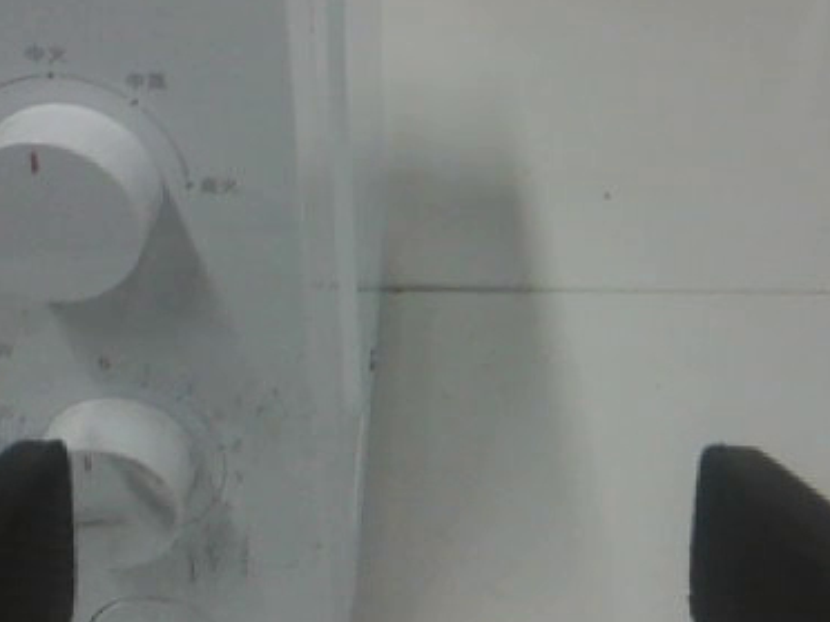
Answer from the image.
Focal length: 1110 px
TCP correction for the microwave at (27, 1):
6.5 cm to the left, then 3.8 cm up
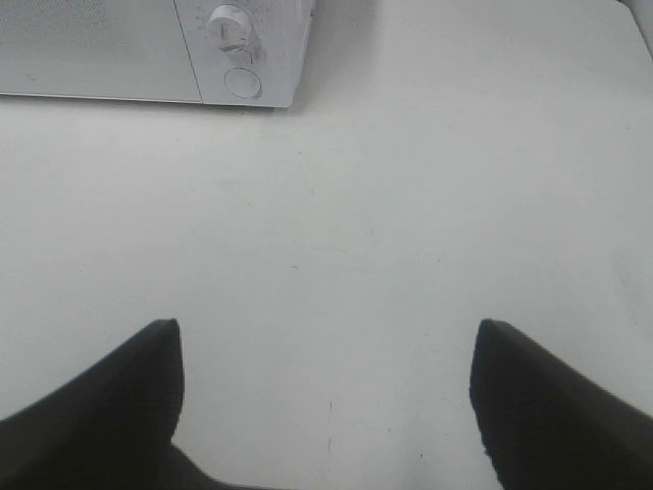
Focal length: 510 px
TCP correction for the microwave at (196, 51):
11.2 cm to the left, then 5.4 cm up
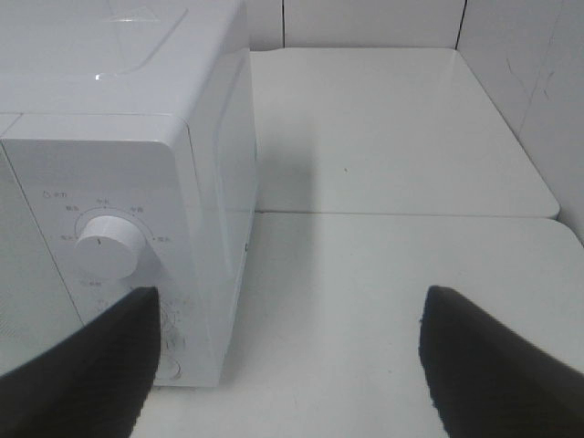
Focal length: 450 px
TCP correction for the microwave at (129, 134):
8.5 cm to the left, then 1.8 cm up
